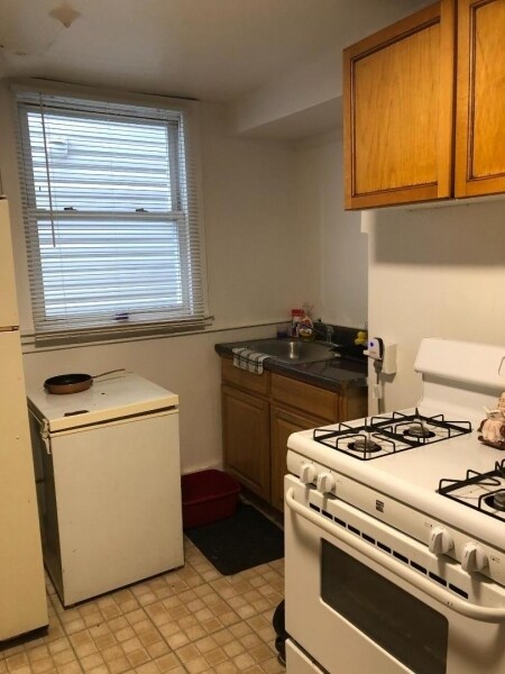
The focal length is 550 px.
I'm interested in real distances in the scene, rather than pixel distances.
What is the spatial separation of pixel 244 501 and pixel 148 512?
0.88 m

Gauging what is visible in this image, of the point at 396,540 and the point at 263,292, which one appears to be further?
the point at 263,292

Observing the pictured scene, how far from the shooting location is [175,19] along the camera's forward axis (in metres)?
2.06

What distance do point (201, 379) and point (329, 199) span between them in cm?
132

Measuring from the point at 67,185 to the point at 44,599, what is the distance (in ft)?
6.24

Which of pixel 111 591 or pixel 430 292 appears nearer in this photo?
pixel 430 292

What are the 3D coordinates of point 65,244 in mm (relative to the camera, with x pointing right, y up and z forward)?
(-957, 474, 2805)

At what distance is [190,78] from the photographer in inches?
107

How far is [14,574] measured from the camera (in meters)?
2.01

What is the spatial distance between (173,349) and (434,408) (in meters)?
1.70

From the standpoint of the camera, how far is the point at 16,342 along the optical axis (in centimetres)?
191

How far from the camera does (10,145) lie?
2.60m

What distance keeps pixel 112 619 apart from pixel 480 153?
7.09 feet

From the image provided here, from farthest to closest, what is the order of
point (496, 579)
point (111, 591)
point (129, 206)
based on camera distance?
point (129, 206), point (111, 591), point (496, 579)

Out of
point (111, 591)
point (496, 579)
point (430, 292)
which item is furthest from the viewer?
point (111, 591)

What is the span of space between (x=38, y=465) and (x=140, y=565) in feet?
2.53

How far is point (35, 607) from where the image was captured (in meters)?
2.06

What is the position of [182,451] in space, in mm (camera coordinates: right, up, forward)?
(-421, -683, 3285)

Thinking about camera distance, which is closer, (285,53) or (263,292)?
(285,53)

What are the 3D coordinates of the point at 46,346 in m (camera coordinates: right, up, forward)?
(-1.06, -0.05, 2.81)

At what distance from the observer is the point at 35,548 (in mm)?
2033

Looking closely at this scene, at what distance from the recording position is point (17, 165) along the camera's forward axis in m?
2.63

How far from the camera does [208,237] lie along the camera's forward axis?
3.22 metres
